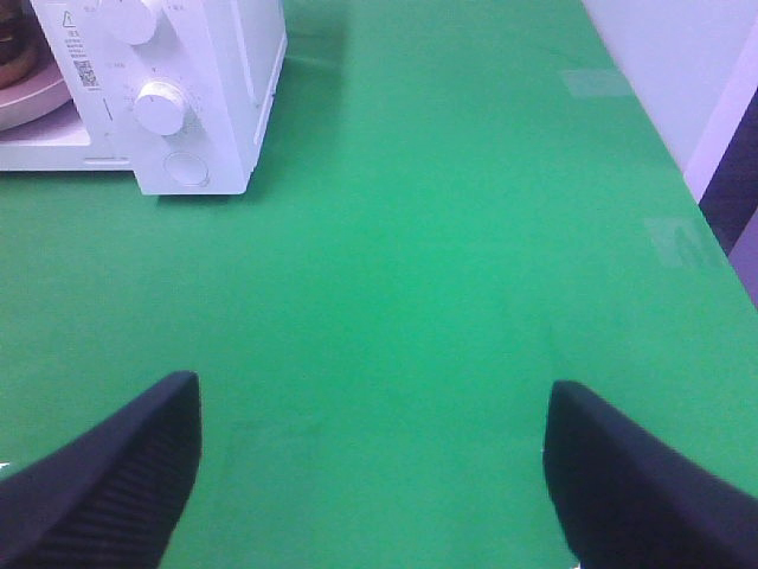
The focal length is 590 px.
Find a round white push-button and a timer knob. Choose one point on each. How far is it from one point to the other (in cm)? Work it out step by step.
Round white push-button: at (185, 166), depth ≈ 49.6 cm
Timer knob: at (161, 109), depth ≈ 44.0 cm
Difference in the image plane ≈ 3.3 cm
Depth difference = 49.6 - 44.0 = 5.6 cm
Total distance = √(difference in the image plane² + depth difference²) = √(3.3² + 5.6²) = 6.5 cm
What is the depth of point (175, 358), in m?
0.427
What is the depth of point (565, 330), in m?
0.439
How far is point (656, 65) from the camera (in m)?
0.602
